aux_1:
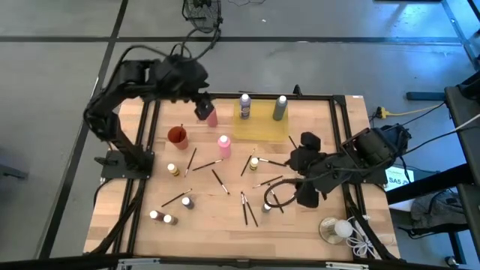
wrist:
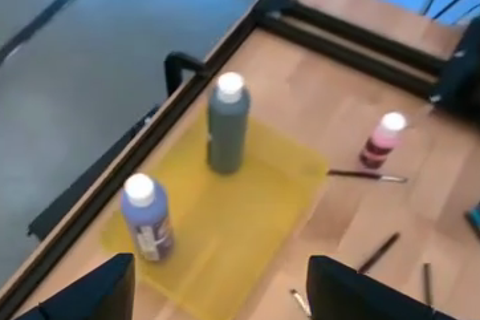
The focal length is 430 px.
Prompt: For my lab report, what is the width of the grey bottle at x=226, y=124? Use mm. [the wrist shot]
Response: 47

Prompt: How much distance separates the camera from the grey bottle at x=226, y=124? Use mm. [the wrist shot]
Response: 504

